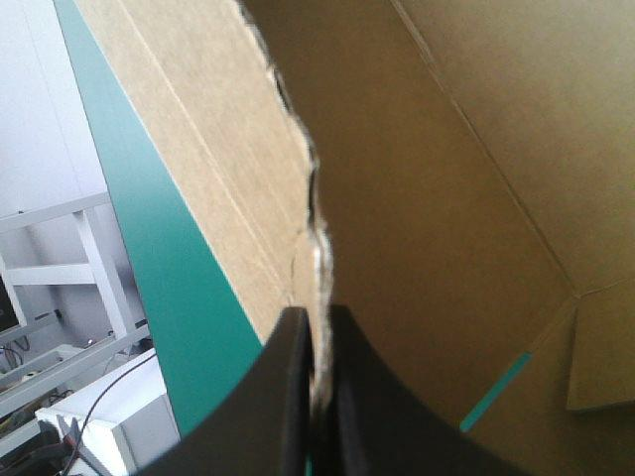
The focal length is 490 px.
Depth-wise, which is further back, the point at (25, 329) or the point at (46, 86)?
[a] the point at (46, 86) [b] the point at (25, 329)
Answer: b
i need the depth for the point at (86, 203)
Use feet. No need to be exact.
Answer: 6 ft
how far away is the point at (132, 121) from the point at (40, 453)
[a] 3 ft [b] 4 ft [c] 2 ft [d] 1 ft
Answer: b
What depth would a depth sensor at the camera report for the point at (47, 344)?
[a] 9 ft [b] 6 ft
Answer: a
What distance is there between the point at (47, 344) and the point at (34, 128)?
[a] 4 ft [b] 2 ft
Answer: a
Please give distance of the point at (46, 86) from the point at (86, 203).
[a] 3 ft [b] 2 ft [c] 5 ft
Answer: b
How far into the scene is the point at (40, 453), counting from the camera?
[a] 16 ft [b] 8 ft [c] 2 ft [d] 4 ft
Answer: d
